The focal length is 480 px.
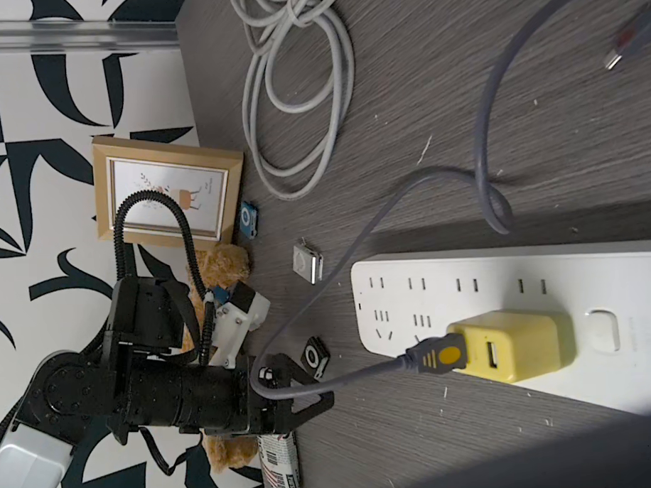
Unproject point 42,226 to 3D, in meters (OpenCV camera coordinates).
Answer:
(-0.426, -0.025, 0.647)

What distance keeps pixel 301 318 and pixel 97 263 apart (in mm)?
352

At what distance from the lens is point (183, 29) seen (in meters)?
0.717

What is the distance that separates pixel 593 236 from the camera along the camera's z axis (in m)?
0.295

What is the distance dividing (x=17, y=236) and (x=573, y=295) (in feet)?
2.212

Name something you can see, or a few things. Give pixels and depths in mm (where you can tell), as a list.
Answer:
- small silver player [308,263]: 509 mm
- small dark square player [315,356]

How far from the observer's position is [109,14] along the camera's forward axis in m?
0.695

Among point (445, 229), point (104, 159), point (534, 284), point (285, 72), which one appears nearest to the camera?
point (534, 284)

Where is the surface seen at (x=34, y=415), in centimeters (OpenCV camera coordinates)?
(-22.9, 12.7, 33.3)

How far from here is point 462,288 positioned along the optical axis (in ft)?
1.083

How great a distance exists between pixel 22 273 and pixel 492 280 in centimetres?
62.3

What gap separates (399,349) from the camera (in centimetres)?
38.9

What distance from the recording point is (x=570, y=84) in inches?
11.53

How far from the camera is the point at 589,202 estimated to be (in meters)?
0.294

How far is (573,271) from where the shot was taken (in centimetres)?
27.4

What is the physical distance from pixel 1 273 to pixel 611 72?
0.699m

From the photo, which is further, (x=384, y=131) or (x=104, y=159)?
(x=104, y=159)

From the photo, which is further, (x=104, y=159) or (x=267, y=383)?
(x=104, y=159)
